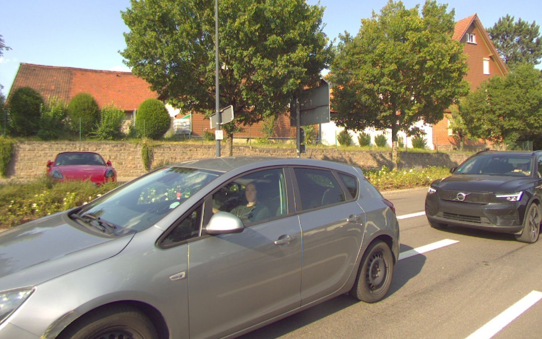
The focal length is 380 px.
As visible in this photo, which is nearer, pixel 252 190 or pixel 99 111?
pixel 252 190

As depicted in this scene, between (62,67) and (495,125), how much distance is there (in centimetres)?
4113

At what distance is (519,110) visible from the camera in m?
22.7

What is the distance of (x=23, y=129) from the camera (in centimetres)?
1988

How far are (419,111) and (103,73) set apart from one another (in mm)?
34699

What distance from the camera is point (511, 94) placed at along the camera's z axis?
881 inches

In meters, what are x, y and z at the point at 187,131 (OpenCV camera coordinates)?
(-5.72, -2.50, 25.77)

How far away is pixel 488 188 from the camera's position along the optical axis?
675 centimetres

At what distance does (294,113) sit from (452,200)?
9.50 m

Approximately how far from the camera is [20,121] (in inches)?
772

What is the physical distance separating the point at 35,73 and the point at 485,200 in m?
43.1

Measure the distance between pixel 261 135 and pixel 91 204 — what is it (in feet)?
80.4

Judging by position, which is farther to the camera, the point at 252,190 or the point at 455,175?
the point at 455,175

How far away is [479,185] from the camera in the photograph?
6730mm

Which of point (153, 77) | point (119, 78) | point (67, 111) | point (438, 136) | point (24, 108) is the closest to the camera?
point (153, 77)

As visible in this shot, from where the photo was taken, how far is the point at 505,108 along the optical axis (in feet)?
74.1

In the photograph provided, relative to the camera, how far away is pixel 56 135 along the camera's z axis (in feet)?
67.4

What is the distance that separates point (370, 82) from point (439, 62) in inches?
136

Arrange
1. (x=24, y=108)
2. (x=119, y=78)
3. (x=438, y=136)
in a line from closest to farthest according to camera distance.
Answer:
(x=24, y=108) < (x=438, y=136) < (x=119, y=78)

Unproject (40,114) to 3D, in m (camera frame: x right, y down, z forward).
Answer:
(-12.36, -2.82, 20.04)

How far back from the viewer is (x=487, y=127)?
2409 cm

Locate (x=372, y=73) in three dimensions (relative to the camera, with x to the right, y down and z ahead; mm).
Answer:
(4457, -4046, 16411)

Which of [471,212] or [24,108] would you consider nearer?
[471,212]
